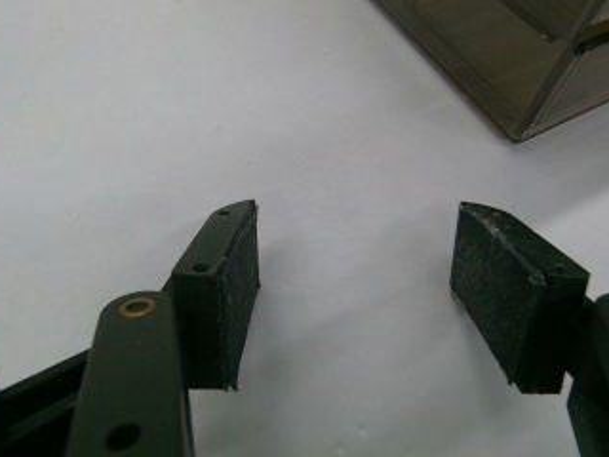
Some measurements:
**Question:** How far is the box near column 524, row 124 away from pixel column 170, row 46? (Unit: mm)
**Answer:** 126

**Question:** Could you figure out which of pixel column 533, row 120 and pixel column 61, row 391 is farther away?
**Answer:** pixel column 533, row 120

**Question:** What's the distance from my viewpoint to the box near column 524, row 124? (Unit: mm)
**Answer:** 116

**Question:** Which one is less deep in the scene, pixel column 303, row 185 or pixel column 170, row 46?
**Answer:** pixel column 303, row 185

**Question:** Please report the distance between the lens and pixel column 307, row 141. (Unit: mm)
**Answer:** 132

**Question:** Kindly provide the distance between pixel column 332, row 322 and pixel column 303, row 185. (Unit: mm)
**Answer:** 42

